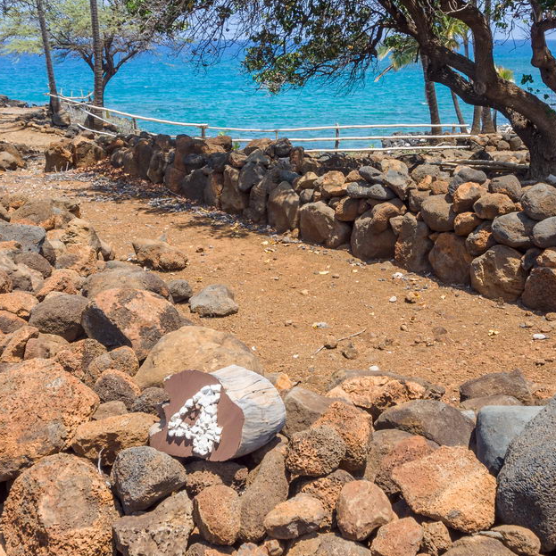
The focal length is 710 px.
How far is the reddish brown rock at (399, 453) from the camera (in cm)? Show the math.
Endpoints: (424, 437), (385, 493)
Actual size ≈ 27.5 cm
Size in pixels = √((424 - 385)² + (493 - 437)²) = 68 px
Distance from the camera = focal length · actual size / size in pixels = 710 · 27.5 / 68 = 287.1 cm
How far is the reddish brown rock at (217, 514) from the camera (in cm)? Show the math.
Endpoints: (217, 483), (217, 545)
Actual size ≈ 23.1 cm
Size in pixels = 545 - 483 = 62 px
Distance from the camera = focal length · actual size / size in pixels = 710 · 23.1 / 62 = 264.5 cm
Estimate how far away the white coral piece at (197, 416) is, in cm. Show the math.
Endpoints: (204, 385), (204, 459)
Actual size ≈ 30.7 cm
Size in pixels = 459 - 385 = 74 px
Distance from the camera = focal length · actual size / size in pixels = 710 · 30.7 / 74 = 294.6 cm
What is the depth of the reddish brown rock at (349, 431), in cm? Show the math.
Endpoints: (326, 409), (363, 468)
Actual size ≈ 29.2 cm
Size in pixels = √((363 - 326)² + (468 - 409)²) = 70 px
Distance from the camera = focal length · actual size / size in pixels = 710 · 29.2 / 70 = 296.2 cm
